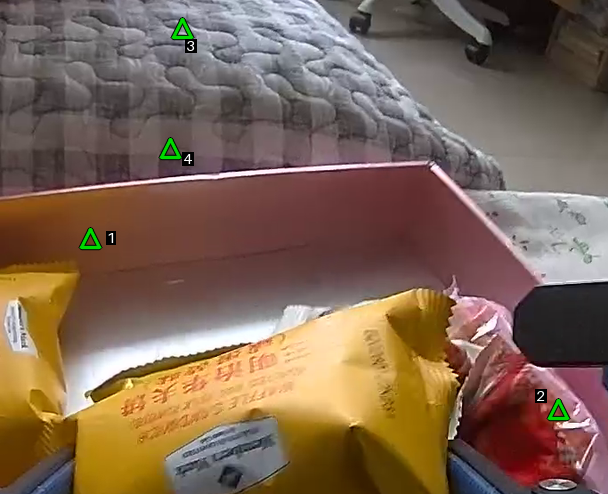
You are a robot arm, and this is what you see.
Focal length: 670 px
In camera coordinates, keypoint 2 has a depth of 197 millimetres.
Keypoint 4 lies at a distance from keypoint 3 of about 79 millimetres.
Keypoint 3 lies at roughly 342 millimetres from the camera.
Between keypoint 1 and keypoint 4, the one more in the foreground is keypoint 1.
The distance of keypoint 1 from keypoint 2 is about 191 millimetres.
